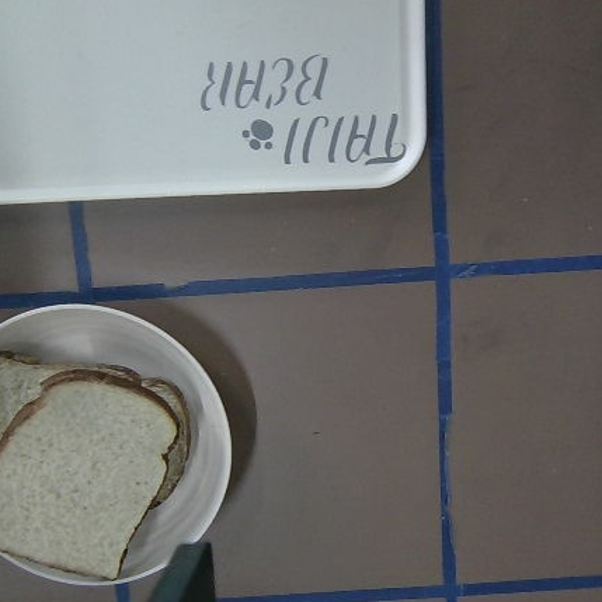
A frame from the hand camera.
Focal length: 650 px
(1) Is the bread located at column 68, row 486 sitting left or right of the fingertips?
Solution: left
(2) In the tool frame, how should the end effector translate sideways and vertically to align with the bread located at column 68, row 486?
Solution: 202 mm left; 80 mm down
